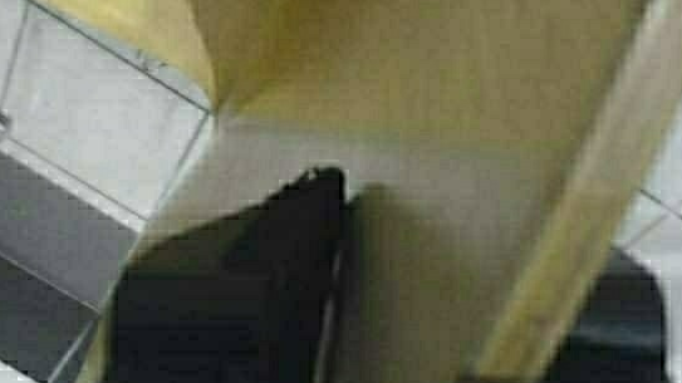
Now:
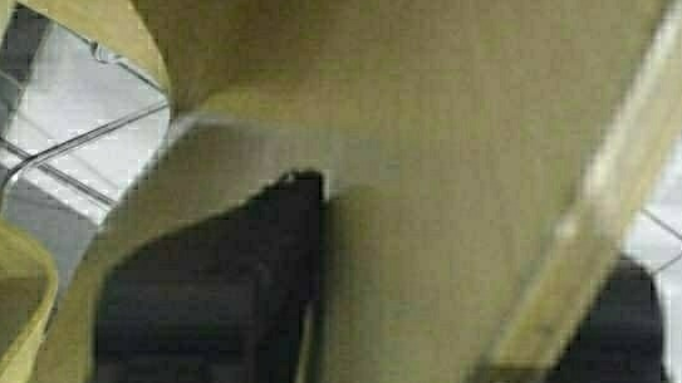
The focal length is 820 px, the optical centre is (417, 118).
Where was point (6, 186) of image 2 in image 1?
out of view
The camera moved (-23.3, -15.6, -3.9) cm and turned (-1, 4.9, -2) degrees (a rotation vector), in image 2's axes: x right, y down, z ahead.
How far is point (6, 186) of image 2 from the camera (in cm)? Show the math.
Match in image 1: out of view, so can't triangulate
Depth by eye: about 111.5 cm
